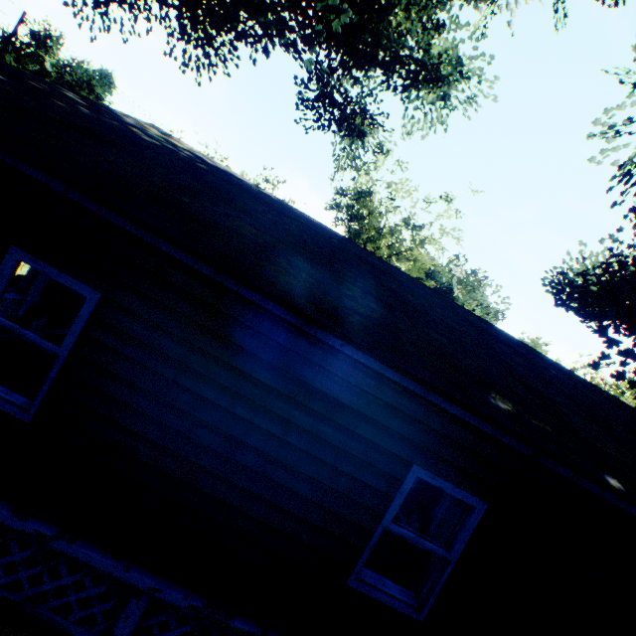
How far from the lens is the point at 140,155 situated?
13.1ft

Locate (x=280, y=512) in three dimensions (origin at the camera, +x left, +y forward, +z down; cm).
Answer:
(43, 363, 222)

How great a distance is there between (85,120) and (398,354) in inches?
193

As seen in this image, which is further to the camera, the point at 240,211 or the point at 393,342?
the point at 240,211

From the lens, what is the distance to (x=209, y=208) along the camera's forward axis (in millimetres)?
3459

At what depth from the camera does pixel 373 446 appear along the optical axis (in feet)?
12.0

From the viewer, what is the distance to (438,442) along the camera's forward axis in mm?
3715

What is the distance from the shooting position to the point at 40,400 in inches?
135

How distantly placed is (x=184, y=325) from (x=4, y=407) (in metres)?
2.08

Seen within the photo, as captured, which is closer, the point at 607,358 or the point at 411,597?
the point at 411,597

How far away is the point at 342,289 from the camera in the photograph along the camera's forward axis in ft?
11.1

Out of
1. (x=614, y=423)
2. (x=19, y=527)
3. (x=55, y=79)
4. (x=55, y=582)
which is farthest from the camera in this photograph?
(x=55, y=79)

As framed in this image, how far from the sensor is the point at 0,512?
3.34 meters

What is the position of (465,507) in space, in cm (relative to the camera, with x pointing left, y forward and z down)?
(-302, 652, 388)

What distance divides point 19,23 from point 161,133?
76.9ft

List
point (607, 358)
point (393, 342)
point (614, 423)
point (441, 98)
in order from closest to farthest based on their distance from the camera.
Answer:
point (393, 342) → point (614, 423) → point (607, 358) → point (441, 98)

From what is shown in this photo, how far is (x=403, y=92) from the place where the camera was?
930 inches

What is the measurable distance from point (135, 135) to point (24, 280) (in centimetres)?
373

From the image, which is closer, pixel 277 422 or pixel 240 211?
pixel 277 422

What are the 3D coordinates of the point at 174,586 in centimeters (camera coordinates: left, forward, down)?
(161, 356, 301)

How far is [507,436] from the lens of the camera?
247 cm

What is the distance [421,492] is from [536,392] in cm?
529

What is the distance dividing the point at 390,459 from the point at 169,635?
327 centimetres
